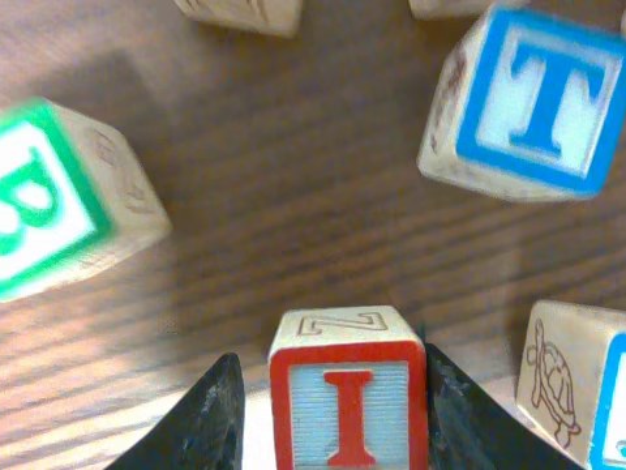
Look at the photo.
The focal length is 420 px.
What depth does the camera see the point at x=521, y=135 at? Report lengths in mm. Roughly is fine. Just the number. 78
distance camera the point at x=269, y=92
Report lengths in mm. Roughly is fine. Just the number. 109
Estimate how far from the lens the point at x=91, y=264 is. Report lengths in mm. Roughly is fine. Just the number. 94
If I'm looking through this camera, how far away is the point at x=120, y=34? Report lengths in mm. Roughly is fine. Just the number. 109
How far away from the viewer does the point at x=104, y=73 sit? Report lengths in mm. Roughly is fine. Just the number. 109
